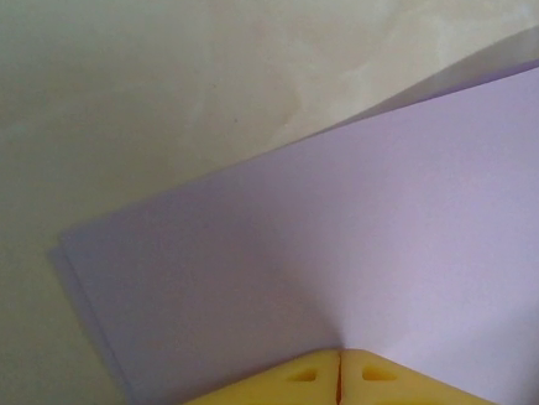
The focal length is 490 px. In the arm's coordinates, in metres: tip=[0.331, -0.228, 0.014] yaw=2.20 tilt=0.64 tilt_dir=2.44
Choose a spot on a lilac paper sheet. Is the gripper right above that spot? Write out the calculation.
Lilac paper sheet: pixel (398, 234)
Going straight down, the gripper lands at: (336, 372)
Gap right in the picture: about 0.013 m
Gap up in the picture: about 0.025 m
Picture right, in the arm's axes = (cos(yaw), sin(yaw)) = (cos(2.20), sin(2.20)) = (-0.589, 0.808)
Picture up, in the arm's axes = (-sin(yaw), cos(yaw)) = (-0.808, -0.589)
Move = gap right * picture right + gap up * picture up = 0.013 * (-0.589, 0.808) + 0.025 * (-0.808, -0.589) = (-0.028, -0.004) m
New position = tip + move = (0.331, -0.228) + (-0.028, -0.004) = (0.303, -0.232) m
Length of the move = sqrt((-0.028)^2 + (-0.004)^2) = 0.028 m
Lined up (within 0.02 m)? 0.028 >= 0.02, so no
